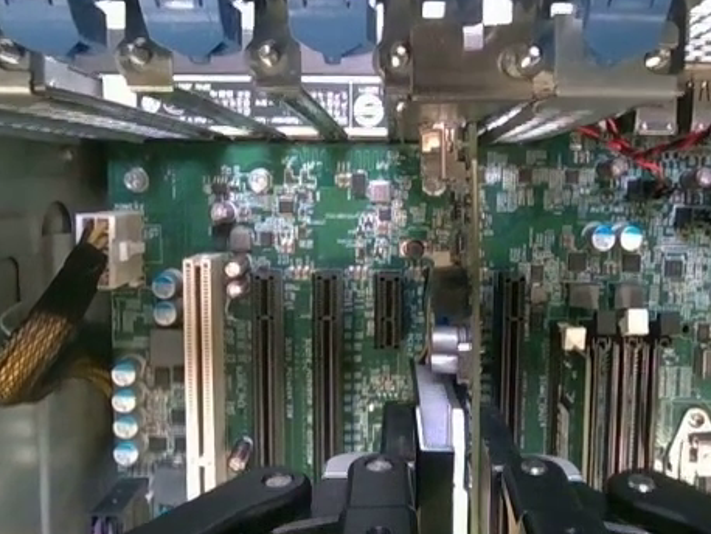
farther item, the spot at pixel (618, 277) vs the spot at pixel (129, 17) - the spot at pixel (618, 277)
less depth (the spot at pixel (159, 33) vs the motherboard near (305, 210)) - the spot at pixel (159, 33)
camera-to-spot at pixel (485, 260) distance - 21 cm
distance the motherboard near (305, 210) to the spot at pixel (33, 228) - 8 cm
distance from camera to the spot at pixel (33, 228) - 18 cm
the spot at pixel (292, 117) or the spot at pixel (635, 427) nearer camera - the spot at pixel (292, 117)
